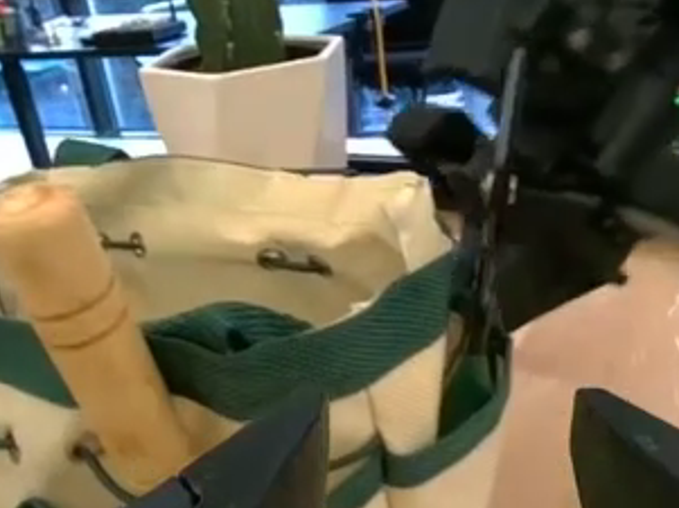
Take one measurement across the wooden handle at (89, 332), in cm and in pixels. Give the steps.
Actual size ≈ 1.8 cm
Endpoints: (47, 354), (134, 310)
Size in pixels = √((134 − 47)² + (354 − 310)²) = 97 px
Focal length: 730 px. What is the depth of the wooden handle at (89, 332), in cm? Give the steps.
Distance = focal length × actual size / size in pixels = 730 × 1.8 / 97 = 13.5 cm
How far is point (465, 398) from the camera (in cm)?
19.1
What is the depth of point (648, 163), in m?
0.248
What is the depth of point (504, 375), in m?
0.197
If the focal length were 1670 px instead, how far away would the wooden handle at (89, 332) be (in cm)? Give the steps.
Distance = focal length × actual size / size in pixels = 1670 × 1.8 / 97 = 31.0 cm
